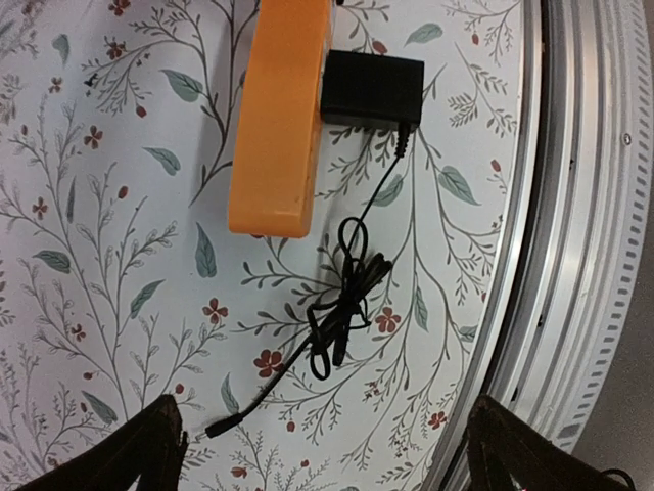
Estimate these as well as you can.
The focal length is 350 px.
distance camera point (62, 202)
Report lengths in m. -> Approximately 0.179 metres.
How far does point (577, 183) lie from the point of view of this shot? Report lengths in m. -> Around 0.211 metres.
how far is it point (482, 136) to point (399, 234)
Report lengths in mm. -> My estimate is 85 millimetres.
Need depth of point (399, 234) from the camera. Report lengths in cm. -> Its depth is about 20.2 centimetres.
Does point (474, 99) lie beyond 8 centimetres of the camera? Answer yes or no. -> Yes.
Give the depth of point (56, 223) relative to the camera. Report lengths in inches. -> 7.1 inches.
